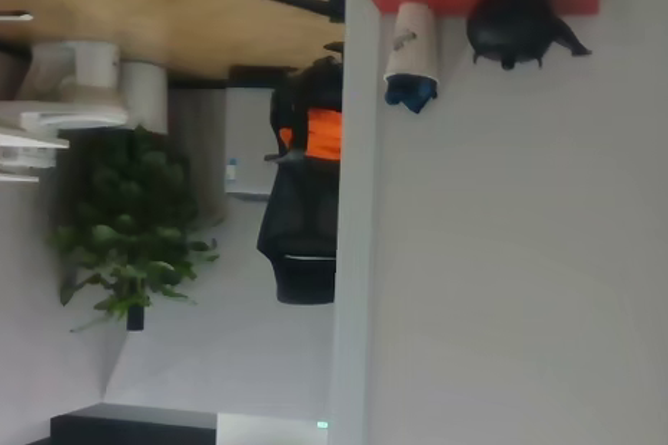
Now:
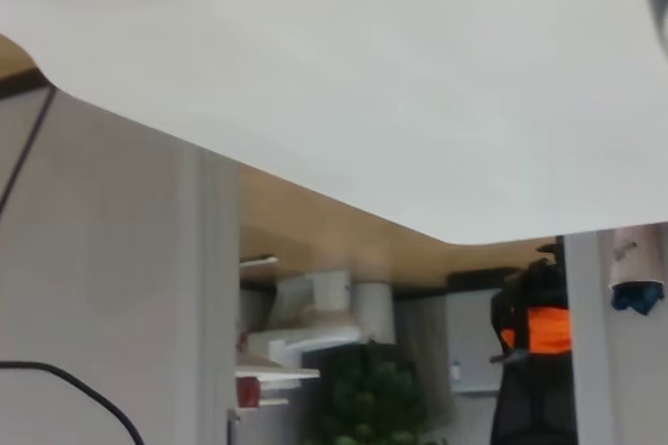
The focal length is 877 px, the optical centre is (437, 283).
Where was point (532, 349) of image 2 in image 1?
[309, 152]
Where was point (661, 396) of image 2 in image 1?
[421, 196]
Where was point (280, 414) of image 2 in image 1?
[30, 194]
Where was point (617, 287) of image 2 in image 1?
[391, 79]
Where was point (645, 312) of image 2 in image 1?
[417, 110]
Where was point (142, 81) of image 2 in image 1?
out of view
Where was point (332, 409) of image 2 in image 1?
[91, 196]
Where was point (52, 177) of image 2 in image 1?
out of view
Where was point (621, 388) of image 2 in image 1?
[384, 184]
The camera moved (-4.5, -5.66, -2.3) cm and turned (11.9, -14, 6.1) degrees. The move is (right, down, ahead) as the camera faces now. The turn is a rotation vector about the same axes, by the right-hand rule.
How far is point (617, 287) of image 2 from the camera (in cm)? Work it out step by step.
In image 1: (391, 79)
Lens distortion: small
With the camera's turn undone = (391, 79) rotated by (-11.9, 14, -6.1) degrees = (594, 258)
Parallax in y = 258 - 287 = -29 px
Pixels from centre = 258 - 283 = -25 px
Depth = (focal length * move down - pixels from centre * move ahead) / parallax = (877 * (-5.66) - (-25) * (-2.3)) / (-29) = (-4963.82 - 57.5) / (-29) = -5021.32 / (-29) = 173.1 cm
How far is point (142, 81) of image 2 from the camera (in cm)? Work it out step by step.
In image 1: out of view, so can't triangulate
Depth by eye: about 36.6 cm
